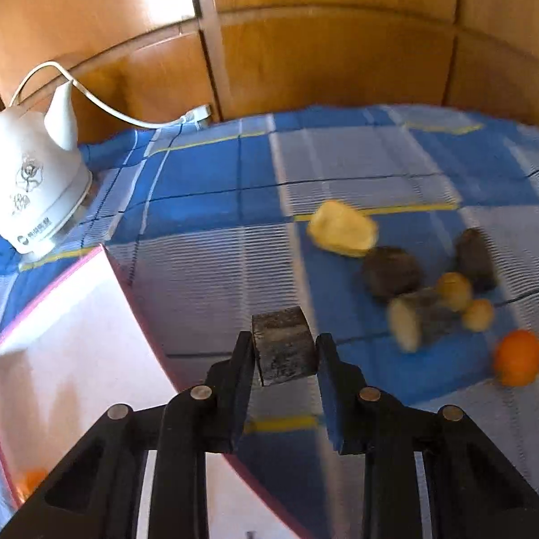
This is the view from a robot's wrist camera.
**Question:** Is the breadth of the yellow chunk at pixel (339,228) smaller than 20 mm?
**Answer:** no

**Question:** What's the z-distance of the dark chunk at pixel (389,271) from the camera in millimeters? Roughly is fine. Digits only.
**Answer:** 171

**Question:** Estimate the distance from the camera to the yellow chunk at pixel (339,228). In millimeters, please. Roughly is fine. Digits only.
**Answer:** 190

